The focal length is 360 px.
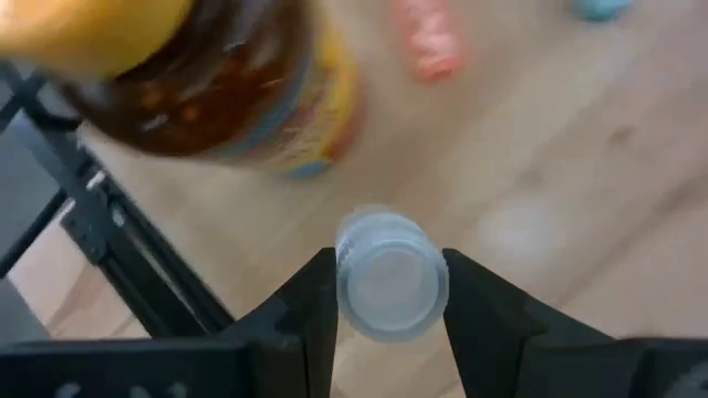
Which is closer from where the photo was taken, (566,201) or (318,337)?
(318,337)

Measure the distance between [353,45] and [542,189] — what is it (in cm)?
21.6

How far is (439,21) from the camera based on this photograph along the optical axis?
0.595 ft

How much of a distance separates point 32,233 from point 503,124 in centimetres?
48.4

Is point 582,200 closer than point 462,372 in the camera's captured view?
No

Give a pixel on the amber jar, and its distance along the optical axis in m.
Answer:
(211,82), 0.090 m

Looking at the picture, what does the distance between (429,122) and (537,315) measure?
13.3 centimetres

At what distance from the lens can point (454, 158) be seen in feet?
0.598

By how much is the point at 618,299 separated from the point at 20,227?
59.9cm

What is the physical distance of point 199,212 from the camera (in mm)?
209

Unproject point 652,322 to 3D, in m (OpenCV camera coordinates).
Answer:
(0.246, 0.100, 0.296)

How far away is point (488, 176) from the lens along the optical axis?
0.589ft

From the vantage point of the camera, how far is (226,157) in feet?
0.368

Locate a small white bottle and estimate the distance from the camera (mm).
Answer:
(389, 274), 96 mm

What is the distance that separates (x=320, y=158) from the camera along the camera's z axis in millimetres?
174

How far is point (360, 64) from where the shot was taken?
189 mm

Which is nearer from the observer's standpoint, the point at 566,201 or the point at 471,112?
the point at 471,112

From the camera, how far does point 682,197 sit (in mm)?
290

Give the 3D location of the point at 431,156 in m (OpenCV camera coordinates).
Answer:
(0.038, -0.024, 0.184)
